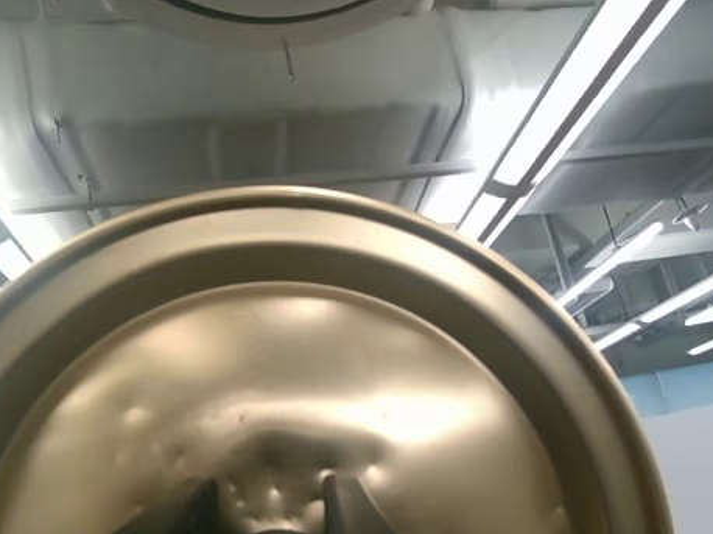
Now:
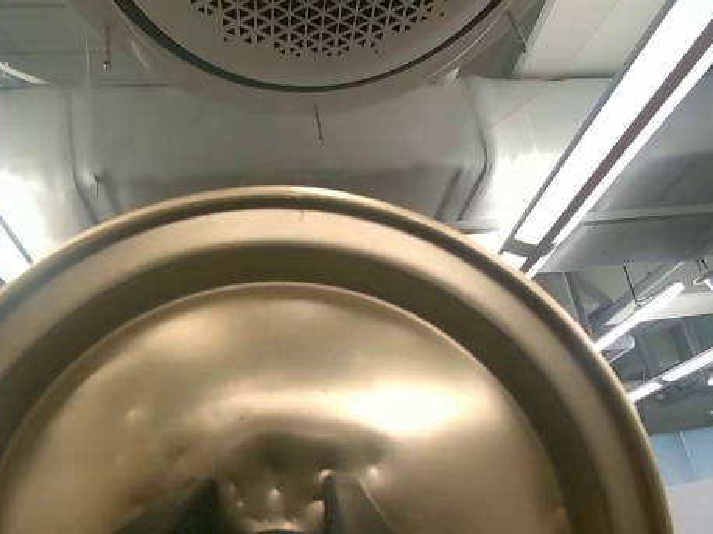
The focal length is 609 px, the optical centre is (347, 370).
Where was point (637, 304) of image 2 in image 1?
[616, 245]
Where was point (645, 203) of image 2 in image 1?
[625, 139]
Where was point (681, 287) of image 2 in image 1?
[659, 227]
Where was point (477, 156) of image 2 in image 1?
[454, 92]
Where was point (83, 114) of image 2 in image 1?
[38, 53]
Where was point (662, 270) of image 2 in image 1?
[642, 209]
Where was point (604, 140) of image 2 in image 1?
[584, 73]
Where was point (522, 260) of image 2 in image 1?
[501, 202]
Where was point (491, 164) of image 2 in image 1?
[468, 100]
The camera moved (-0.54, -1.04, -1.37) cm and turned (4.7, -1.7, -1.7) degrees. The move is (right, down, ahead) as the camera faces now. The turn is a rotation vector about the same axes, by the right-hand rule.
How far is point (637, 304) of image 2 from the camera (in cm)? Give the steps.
Same point in image 1: (616, 245)
Lens distortion: small
Corrected for the turn = (616, 245) rotated by (-4.7, 1.7, 1.7) degrees = (637, 303)
Shift in y = 303 - 304 = -1 px, too small to triangulate
Estimated depth ~ 412.8 cm
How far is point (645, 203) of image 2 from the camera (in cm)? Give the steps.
Same point in image 1: (625, 139)
Lens distortion: small
Corrected for the turn = (625, 139) rotated by (-4.7, 1.7, 1.7) degrees = (645, 200)
Shift in y = 200 - 203 = -3 px, too small to triangulate
Estimated depth ~ 251.5 cm
